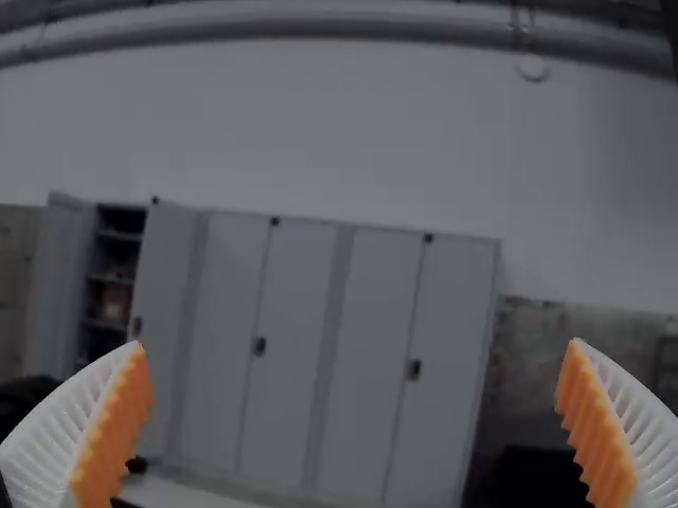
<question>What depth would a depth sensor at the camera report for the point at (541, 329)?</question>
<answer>3.98 m</answer>
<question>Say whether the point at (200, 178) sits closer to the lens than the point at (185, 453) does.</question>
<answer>No</answer>
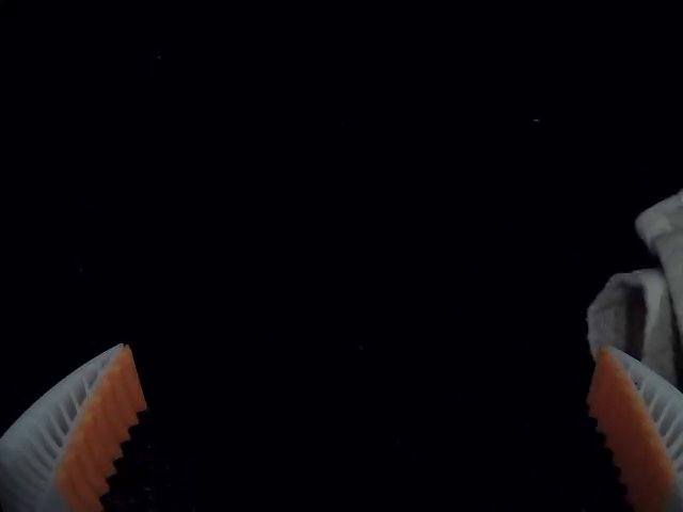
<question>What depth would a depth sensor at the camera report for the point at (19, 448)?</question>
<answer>0.08 m</answer>
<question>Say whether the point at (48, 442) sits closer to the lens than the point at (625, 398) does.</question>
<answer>Yes</answer>
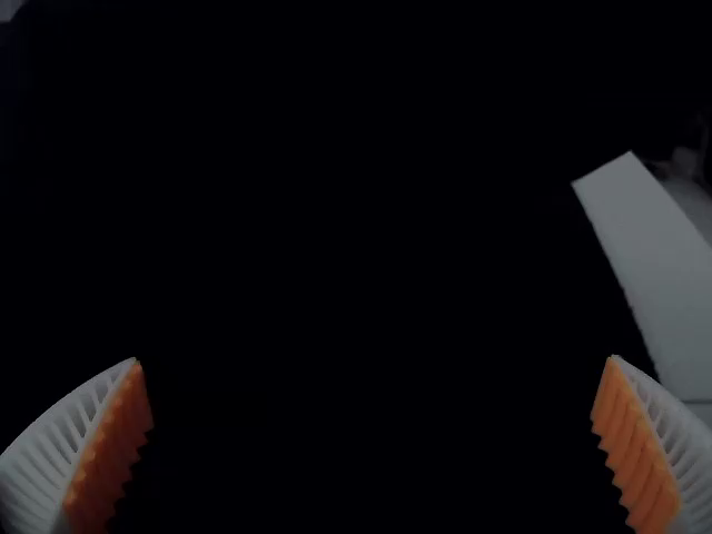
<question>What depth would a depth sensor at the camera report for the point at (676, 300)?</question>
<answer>0.54 m</answer>
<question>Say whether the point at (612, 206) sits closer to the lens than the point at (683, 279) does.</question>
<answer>No</answer>
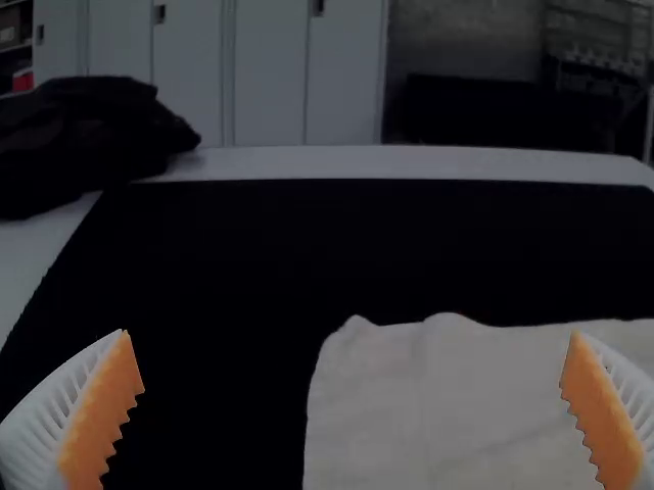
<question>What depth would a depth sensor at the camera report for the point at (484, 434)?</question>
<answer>0.38 m</answer>
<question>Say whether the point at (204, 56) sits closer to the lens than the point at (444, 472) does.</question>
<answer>No</answer>
